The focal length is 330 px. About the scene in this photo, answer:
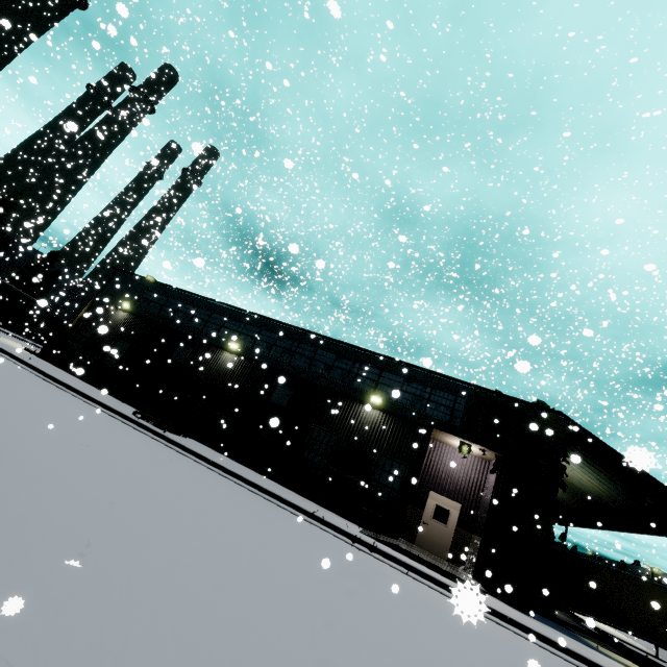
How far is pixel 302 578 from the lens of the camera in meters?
5.65

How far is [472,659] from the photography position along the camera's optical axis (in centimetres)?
575

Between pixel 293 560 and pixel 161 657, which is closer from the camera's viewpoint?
pixel 161 657

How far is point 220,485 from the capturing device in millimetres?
10414

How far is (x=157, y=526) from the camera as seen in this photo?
16.2ft

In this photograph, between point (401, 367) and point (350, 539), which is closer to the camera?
point (350, 539)

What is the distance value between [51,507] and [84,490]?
107 centimetres

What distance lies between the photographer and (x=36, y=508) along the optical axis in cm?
380

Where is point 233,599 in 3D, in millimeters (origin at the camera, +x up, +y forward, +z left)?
(-3092, 3873, 1156)

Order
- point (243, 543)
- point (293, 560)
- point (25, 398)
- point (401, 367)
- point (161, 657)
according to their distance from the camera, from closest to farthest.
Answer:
point (161, 657), point (243, 543), point (293, 560), point (25, 398), point (401, 367)

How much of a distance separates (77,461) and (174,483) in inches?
93.0

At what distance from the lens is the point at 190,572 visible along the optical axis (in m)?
4.00

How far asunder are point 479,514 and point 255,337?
14.8 meters

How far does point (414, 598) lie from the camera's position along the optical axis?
7.94 m

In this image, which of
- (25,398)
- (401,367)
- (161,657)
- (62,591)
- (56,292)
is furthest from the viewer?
(56,292)

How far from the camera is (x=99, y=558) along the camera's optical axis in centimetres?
343

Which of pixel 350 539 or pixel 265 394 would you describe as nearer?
pixel 350 539

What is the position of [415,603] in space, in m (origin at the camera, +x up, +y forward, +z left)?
(-6.09, 7.52, -1.84)

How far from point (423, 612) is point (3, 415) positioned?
9.68m

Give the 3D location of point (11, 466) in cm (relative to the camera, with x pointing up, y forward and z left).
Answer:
(-183, 460, 444)

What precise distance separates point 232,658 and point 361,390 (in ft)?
47.9

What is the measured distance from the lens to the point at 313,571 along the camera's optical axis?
6305 mm

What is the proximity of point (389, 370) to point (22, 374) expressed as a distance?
16.1 m
